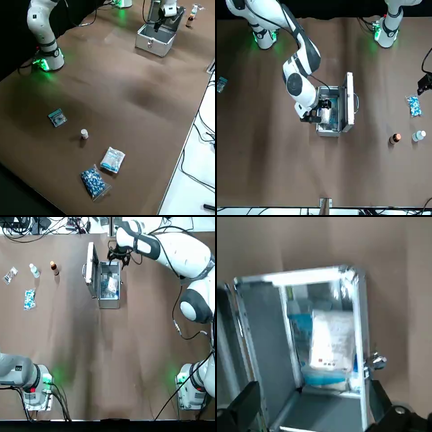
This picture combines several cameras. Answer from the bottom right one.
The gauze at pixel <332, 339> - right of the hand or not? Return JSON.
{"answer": true}
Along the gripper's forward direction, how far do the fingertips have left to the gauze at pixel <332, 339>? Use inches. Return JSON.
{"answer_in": 5.4}
